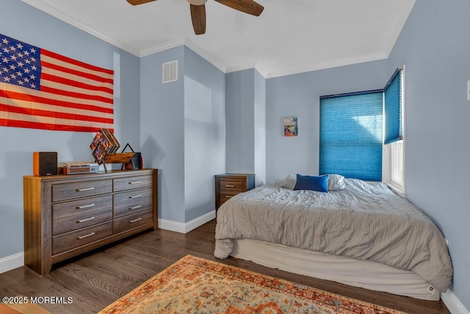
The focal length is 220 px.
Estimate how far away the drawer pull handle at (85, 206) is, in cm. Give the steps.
Opposite edges: (76, 208), (94, 204)
Actual span ≈ 20.1 cm
Span in pixels = √((94 - 76)² + (208 - 204)²) = 18 px
Distance from the camera = focal length · actual span / span in pixels = 220 · 20.1 / 18 = 245.7 cm
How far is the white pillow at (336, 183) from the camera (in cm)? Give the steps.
Opposite edges: (327, 183), (345, 183)
Actual span ≈ 24.7 cm
Span in pixels = 345 - 327 = 18 px
Distance from the camera = focal length · actual span / span in pixels = 220 · 24.7 / 18 = 301.9 cm
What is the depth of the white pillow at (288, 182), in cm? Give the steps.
Opposite edges: (291, 174), (287, 188)
Actual span ≈ 22.3 cm
Span in pixels = √((291 - 287)² + (188 - 174)²) = 15 px
Distance from the camera = focal length · actual span / span in pixels = 220 · 22.3 / 15 = 327.1 cm
